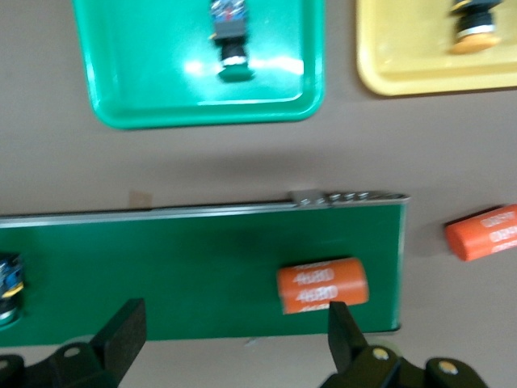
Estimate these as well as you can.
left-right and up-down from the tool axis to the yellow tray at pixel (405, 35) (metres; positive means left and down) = [-0.169, -0.211]
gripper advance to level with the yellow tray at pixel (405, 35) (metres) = 0.195
